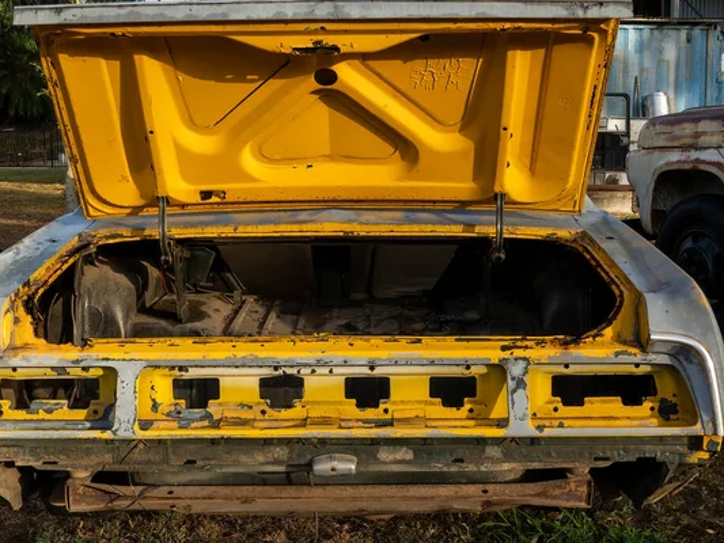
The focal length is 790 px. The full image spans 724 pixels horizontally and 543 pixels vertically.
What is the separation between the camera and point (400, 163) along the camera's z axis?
3208 mm

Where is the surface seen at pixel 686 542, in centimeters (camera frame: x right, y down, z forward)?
(126, 105, 311)

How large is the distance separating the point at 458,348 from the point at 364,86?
1.11m

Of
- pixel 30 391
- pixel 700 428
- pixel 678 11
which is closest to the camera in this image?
pixel 700 428

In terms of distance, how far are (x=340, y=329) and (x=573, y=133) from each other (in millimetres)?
1313

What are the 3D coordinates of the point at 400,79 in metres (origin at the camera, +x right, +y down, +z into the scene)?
(0.14, -0.73, 3.01)

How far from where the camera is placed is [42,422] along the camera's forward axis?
2.46 meters

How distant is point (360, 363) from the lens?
2475mm

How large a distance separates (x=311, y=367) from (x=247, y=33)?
1178mm

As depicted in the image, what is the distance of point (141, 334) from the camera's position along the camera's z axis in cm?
338

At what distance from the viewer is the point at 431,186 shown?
3.19 metres

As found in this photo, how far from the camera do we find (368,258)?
3904 millimetres

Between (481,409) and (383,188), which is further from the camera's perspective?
(383,188)

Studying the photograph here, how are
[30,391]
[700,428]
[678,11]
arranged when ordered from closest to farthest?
[700,428] → [30,391] → [678,11]

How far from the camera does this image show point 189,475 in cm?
277

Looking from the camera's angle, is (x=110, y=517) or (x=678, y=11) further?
(x=678, y=11)

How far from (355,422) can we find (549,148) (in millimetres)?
1356

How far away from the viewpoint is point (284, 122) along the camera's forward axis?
10.1 ft

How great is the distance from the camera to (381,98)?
3041mm

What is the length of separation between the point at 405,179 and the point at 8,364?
1615 millimetres

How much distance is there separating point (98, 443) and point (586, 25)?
2108 mm

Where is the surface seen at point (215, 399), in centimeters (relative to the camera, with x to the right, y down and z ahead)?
(-48, 42, 261)
